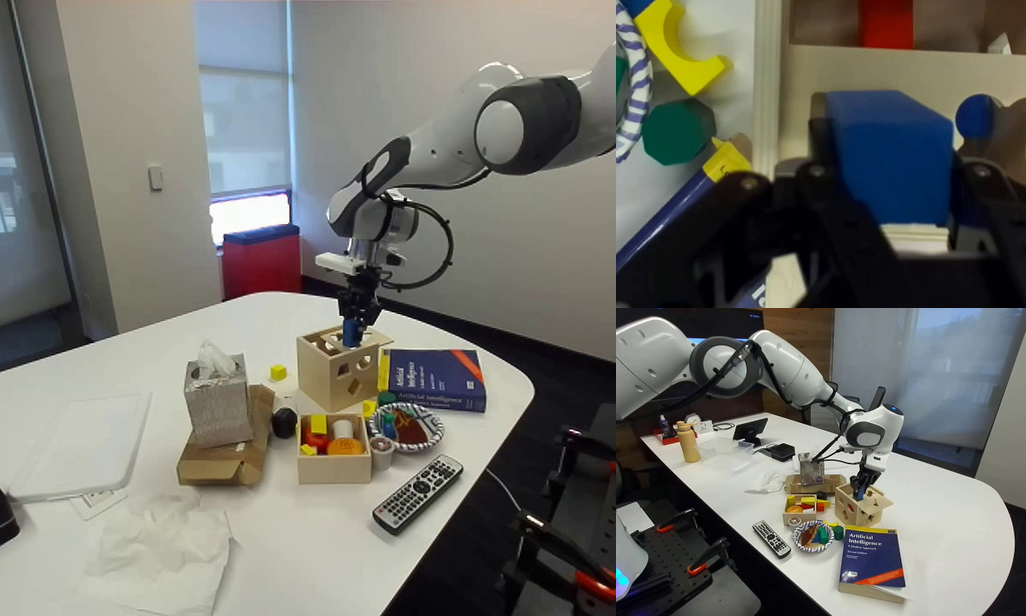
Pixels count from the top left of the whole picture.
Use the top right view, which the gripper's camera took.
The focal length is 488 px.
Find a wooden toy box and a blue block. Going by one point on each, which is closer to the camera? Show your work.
Wooden toy box: pixel (768, 23), depth ≈ 18.0 cm
Blue block: pixel (895, 143), depth ≈ 13.4 cm
Depths: 13.4 < 18.0
Answer: blue block
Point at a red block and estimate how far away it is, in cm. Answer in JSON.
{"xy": [885, 6], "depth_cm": 27.1}
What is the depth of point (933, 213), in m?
0.135
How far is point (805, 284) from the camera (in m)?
0.118
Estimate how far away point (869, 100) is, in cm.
16.9
